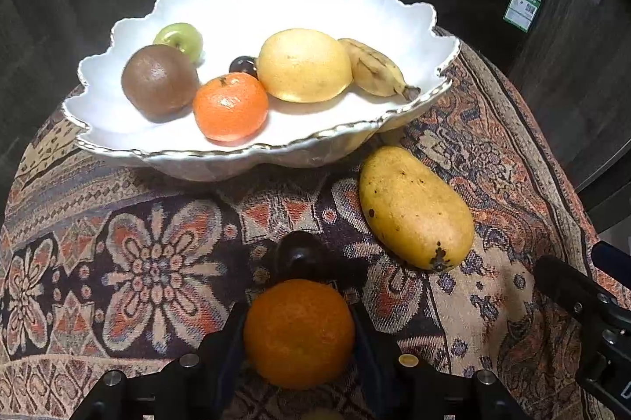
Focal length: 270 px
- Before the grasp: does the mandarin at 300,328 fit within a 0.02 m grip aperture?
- Nope
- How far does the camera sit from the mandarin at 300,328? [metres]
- 0.091 m
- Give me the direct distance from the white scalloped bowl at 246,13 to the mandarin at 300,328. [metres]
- 0.291 m
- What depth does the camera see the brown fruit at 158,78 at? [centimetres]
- 13.9 cm
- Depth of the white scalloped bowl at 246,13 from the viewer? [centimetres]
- 19.9 cm
